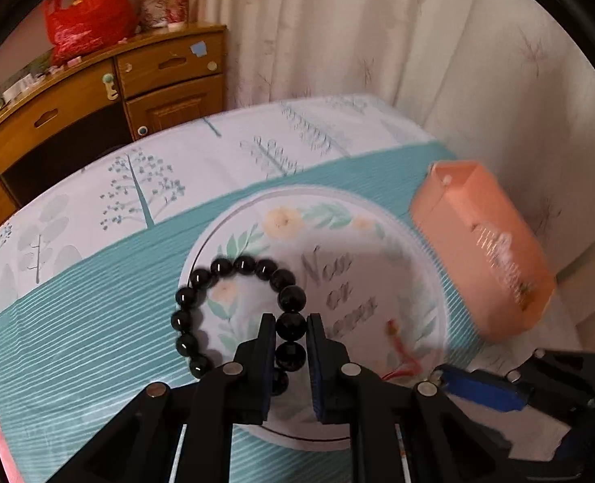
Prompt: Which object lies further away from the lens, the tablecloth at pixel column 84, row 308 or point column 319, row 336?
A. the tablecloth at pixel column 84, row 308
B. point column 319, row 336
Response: A. the tablecloth at pixel column 84, row 308

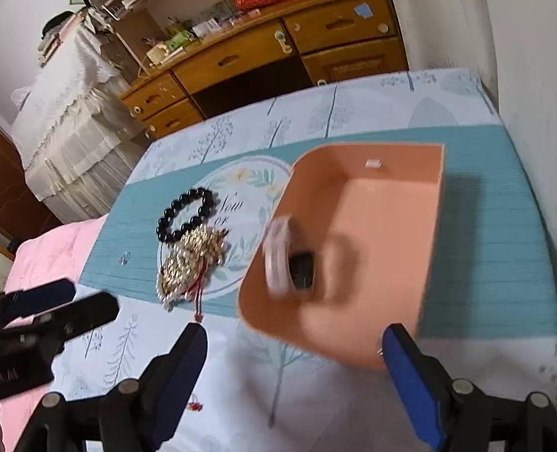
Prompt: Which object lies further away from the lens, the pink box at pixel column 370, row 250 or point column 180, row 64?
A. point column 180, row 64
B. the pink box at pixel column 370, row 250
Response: A. point column 180, row 64

